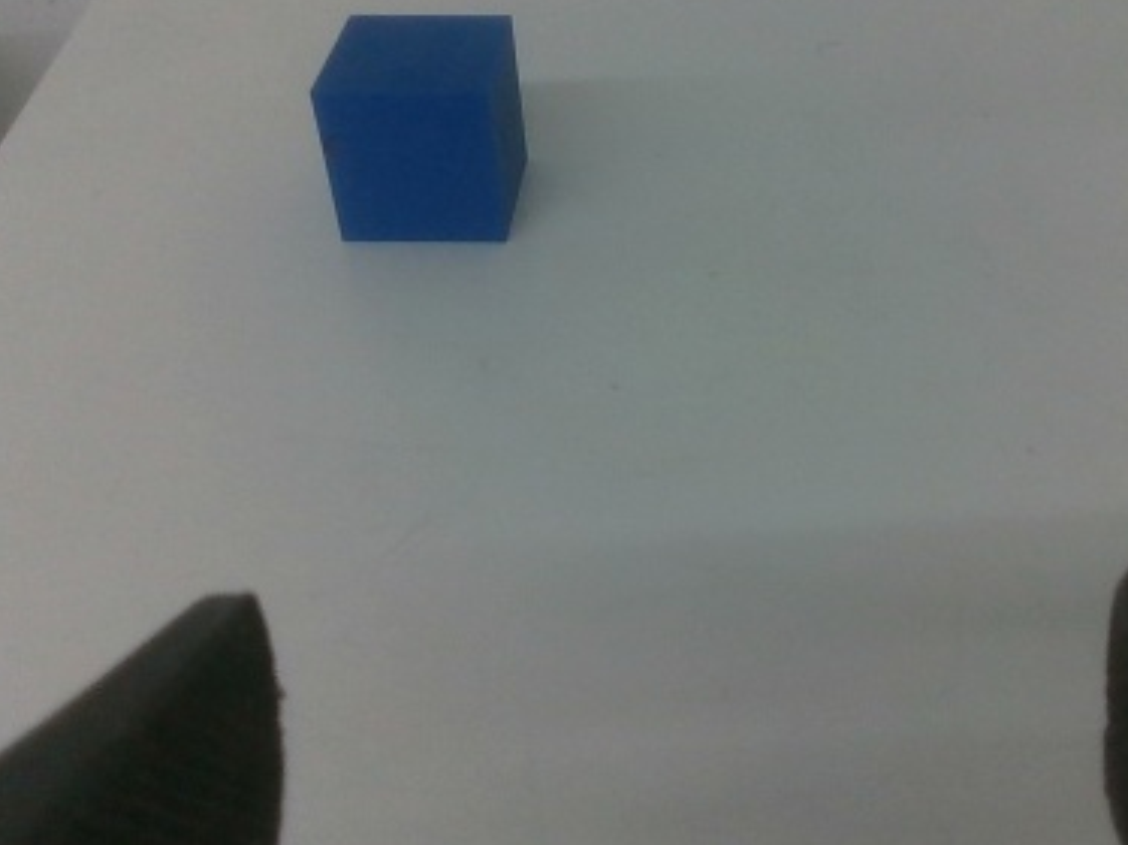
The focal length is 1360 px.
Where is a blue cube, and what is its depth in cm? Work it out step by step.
Location: (414, 92)
Edges: (417, 16), (417, 239)
Size in the image = 239 - 16 = 223 px
Actual size ≈ 6.5 cm
Depth = focal length * actual size / size in the image = 1360 * 6.5 / 223 = 39.6 cm
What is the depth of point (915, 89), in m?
0.469
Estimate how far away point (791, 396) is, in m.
0.340
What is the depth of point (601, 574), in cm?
29.4
